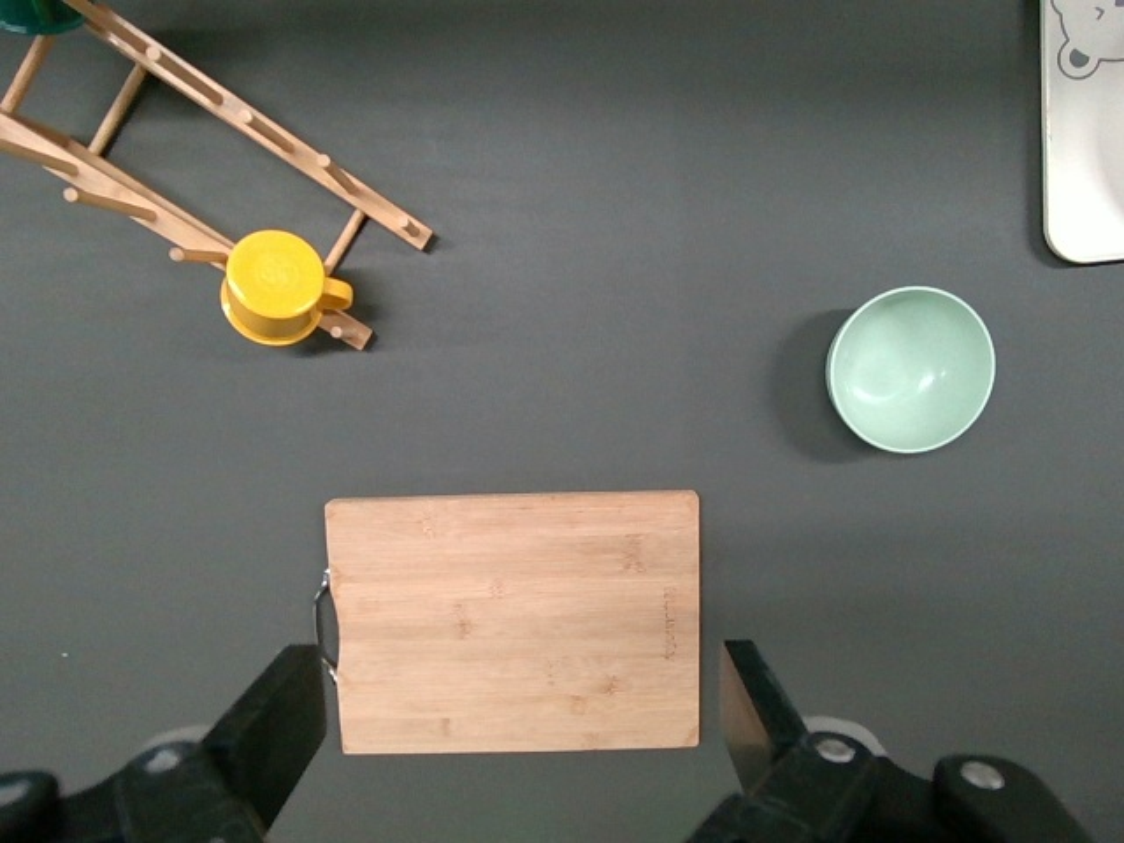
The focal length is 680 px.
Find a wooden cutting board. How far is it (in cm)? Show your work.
Position in the image: (513, 622)
Endpoints: (339, 627), (697, 618)
Apparent size = sqrt((697 - 339)^2 + (627 - 618)^2) = 358 px
True size: about 32.4 cm
Distance = focal length * true size / apparent size = 680 * 32.4 / 358 = 61.5 cm
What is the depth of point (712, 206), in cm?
58.5
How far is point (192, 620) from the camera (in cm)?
62.5
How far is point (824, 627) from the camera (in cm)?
62.5
